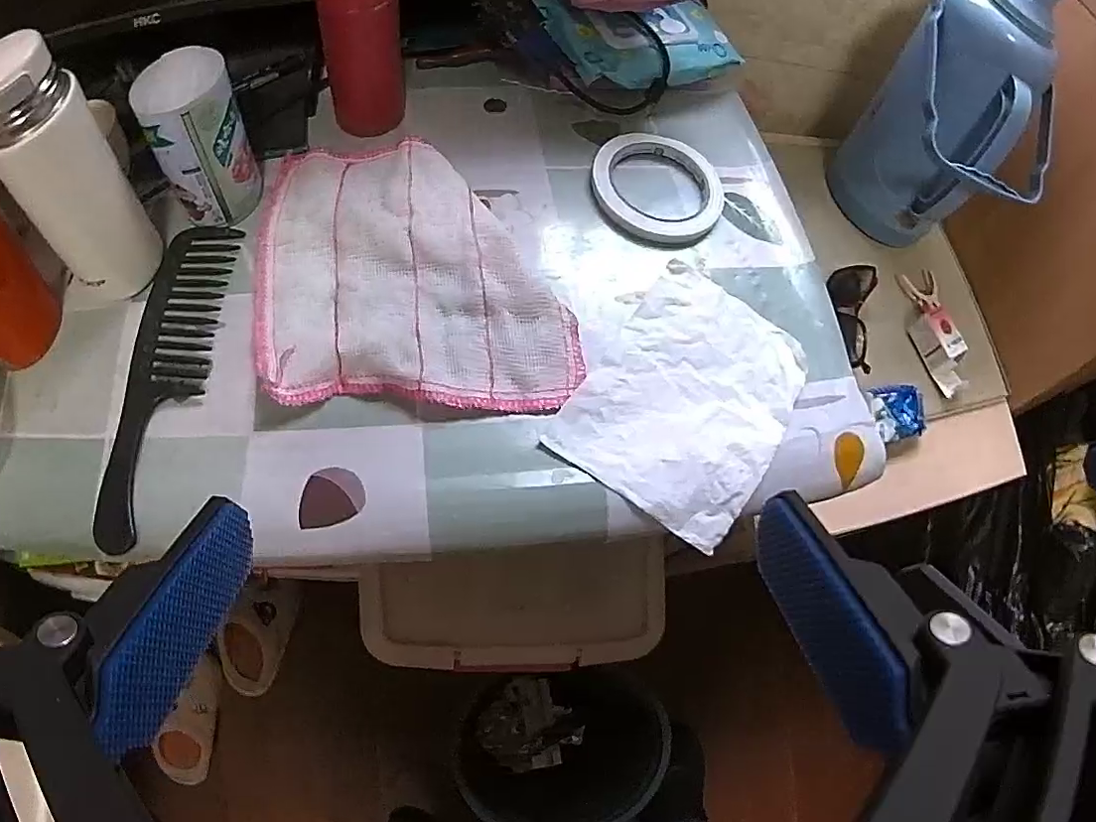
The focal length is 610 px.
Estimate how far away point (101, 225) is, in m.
0.31
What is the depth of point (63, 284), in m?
0.37
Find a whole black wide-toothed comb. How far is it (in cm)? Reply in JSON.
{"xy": [166, 366], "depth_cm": 34.4}
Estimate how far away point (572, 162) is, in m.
0.45
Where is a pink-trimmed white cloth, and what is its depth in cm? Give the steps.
Location: (409, 287)
Endpoints: (253, 275), (536, 275)
Size in the image = 536 - 253 = 283 px
Physical size: about 18.6 cm
Distance = focal length * physical size / size in the image = 610 * 18.6 / 283 = 40.1 cm
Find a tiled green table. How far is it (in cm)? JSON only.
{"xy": [349, 466], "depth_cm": 32.5}
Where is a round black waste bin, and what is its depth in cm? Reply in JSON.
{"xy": [563, 758], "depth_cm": 78.1}
